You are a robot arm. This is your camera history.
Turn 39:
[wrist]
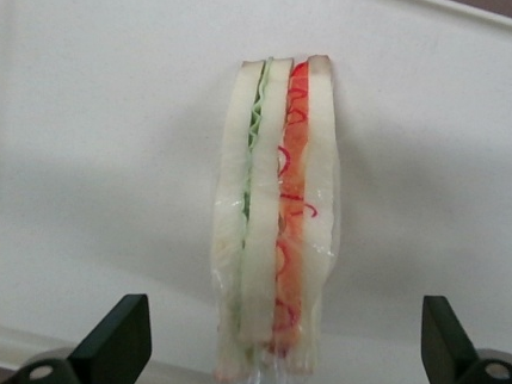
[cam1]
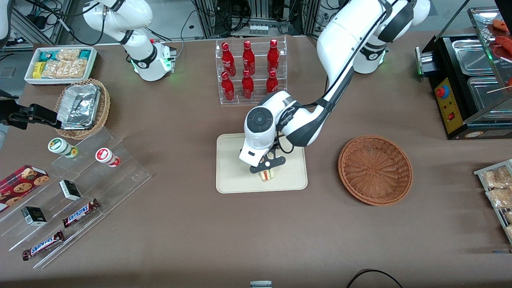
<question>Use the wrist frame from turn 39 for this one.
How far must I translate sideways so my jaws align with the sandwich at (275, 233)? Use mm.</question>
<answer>7 mm to the left.</answer>
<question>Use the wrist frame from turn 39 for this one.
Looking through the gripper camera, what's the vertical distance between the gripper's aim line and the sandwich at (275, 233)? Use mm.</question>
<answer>17 mm up.</answer>
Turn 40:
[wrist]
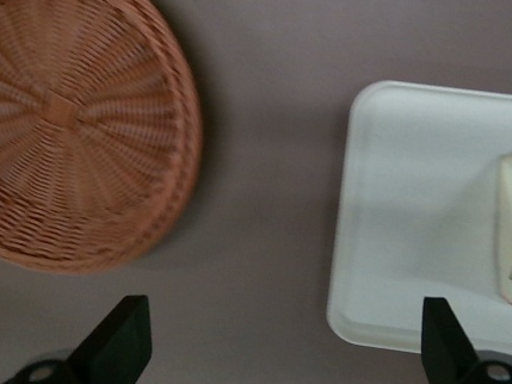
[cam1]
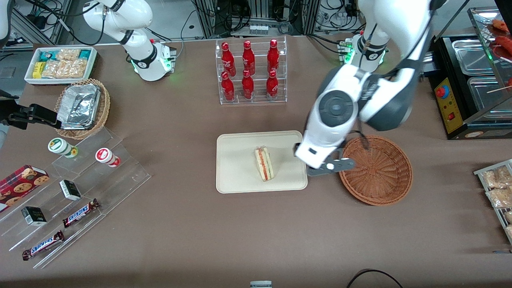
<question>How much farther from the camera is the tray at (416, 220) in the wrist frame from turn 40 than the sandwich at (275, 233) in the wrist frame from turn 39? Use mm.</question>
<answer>253 mm.</answer>
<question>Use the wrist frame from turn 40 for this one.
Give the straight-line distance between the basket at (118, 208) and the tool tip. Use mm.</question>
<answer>339 mm.</answer>
